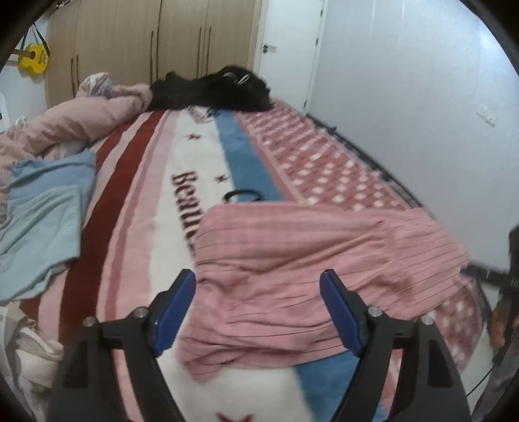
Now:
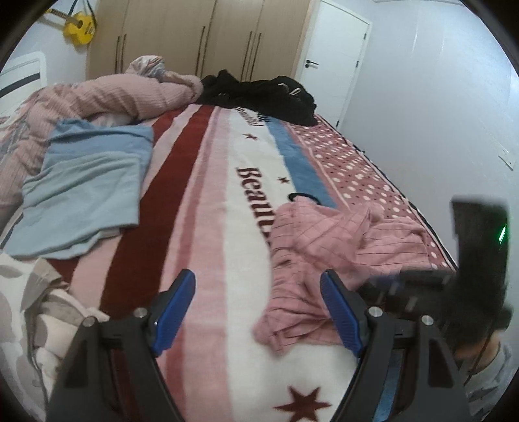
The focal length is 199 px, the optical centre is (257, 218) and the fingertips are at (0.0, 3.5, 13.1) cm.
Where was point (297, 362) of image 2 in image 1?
[226, 387]
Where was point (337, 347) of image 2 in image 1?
[273, 371]
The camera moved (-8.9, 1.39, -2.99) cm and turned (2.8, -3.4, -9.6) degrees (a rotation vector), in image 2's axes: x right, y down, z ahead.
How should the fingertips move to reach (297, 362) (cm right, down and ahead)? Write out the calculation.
In image 1: (226, 387)
Lens distortion: too large to triangulate
Depth ≈ 15.9 cm
Right of the camera ≈ 4.0 cm
Down from the camera ≈ 14.4 cm
From the fingertips = (right, down, depth) - fingertips = (4.0, 14.4, 15.9) - (0.0, 3.5, 13.1) = (4.0, 10.9, 2.8) cm
Between the fingers? no
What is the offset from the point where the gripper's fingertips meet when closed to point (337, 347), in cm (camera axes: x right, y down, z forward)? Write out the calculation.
In image 1: (273, 371)
Lens distortion: too large to triangulate
Depth ≈ 17.3 cm
Right of the camera ≈ 8.8 cm
Down from the camera ≈ 14.2 cm
From the fingertips = (right, down, depth) - fingertips = (8.8, 14.2, 17.3) - (0.0, 3.5, 13.1) = (8.8, 10.7, 4.2) cm
Between the fingers? no
